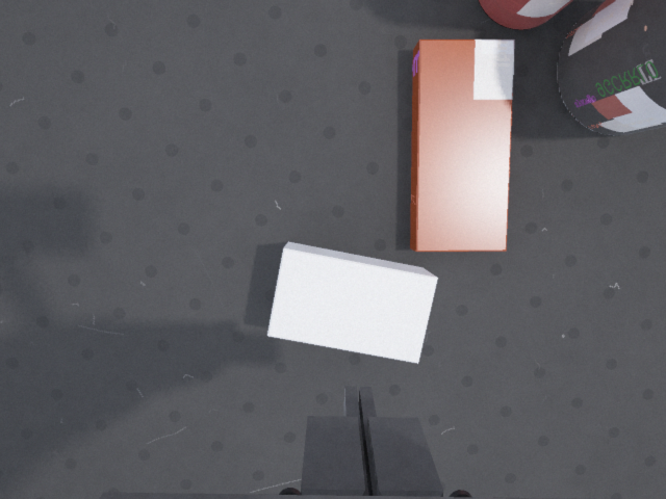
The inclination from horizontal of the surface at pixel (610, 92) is 90 degrees.
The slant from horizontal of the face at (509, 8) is 90 degrees.
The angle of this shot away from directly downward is 7 degrees.
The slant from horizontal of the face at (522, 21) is 90 degrees.
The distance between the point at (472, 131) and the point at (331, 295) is 0.117 meters.
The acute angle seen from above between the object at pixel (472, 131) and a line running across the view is 90 degrees.
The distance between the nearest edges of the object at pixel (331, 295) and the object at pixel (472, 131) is 0.010 meters.
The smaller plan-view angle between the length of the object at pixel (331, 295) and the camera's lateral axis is 11 degrees.
